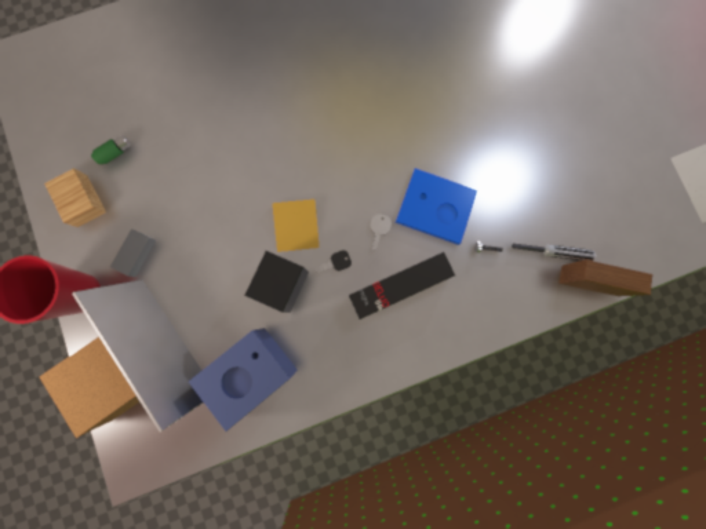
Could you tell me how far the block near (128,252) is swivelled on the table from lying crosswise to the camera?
65°
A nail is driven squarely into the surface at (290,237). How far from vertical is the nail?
9°
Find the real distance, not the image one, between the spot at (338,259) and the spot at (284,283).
8.4 cm
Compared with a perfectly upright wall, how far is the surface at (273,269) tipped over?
90°
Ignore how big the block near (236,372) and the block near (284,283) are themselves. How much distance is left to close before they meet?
2.9 cm
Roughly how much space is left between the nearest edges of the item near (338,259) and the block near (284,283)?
0.8 cm
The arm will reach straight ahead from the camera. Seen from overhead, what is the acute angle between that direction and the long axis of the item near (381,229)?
13°
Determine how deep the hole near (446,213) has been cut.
0.3 cm
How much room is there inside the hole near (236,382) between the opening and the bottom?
0.7 cm
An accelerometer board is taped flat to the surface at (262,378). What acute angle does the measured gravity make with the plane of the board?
90°
